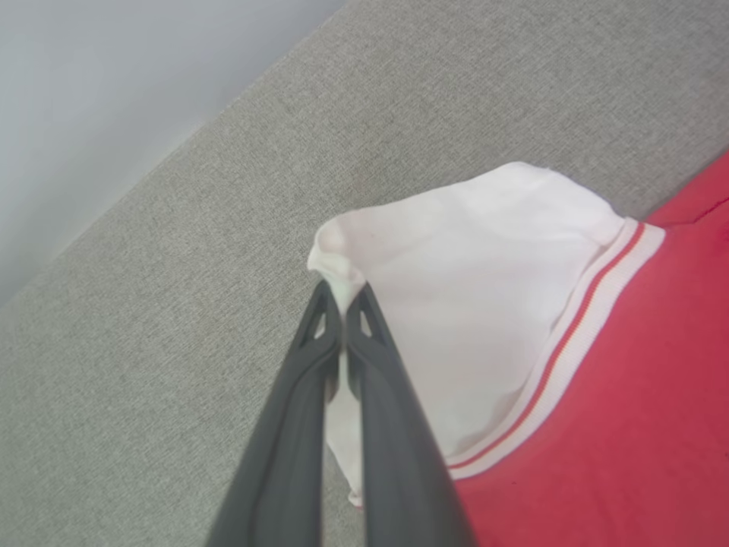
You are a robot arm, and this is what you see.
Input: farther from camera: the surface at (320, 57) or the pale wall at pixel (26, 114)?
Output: the pale wall at pixel (26, 114)
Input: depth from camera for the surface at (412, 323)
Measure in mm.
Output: 166 mm
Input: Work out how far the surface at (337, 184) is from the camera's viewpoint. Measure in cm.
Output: 19.3 cm
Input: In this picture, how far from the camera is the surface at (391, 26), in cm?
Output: 21.0 cm
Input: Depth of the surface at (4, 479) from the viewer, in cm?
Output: 20.0 cm
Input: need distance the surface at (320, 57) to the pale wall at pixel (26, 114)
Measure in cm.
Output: 26.1 cm
